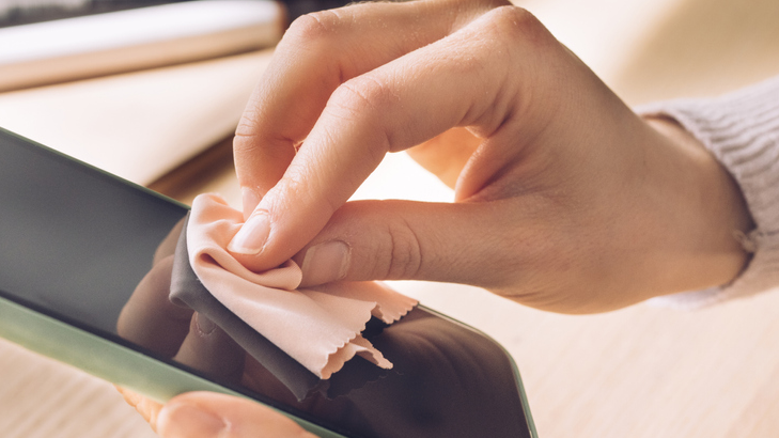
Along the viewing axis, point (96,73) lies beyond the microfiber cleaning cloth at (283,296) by twelve centimetres.
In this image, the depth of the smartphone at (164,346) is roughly twenty-four centimetres.
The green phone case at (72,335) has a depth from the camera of twenty-three centimetres.
